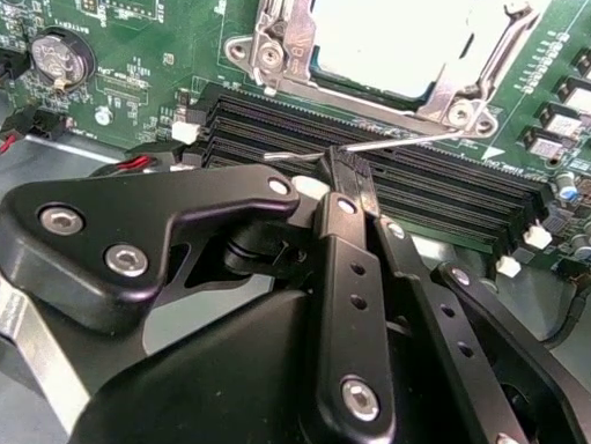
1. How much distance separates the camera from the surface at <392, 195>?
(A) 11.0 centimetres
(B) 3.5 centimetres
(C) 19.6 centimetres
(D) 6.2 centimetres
C
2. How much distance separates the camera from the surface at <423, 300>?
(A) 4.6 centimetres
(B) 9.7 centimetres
B
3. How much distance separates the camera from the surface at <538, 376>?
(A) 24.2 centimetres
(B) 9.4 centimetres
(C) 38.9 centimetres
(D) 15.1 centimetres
B
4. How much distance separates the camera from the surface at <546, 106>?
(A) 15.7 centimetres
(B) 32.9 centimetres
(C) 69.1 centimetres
A
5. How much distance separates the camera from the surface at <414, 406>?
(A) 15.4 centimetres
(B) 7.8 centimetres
B
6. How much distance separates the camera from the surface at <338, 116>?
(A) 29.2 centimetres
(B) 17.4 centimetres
B
